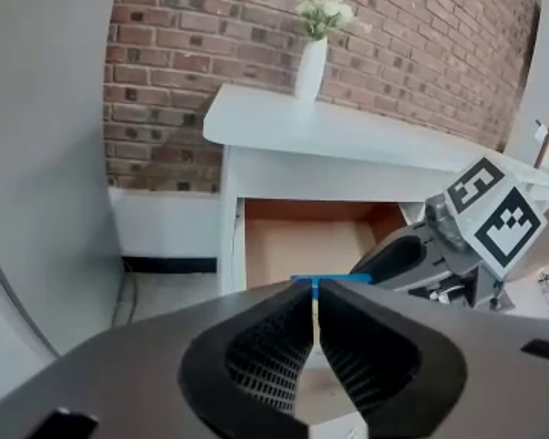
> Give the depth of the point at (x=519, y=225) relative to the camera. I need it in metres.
0.127
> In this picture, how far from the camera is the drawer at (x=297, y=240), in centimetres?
41.9
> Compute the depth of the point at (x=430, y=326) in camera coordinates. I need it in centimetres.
6.3
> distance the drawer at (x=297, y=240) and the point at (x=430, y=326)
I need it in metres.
0.357
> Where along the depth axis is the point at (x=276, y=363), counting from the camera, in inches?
3.7
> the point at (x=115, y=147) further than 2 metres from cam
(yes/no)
no
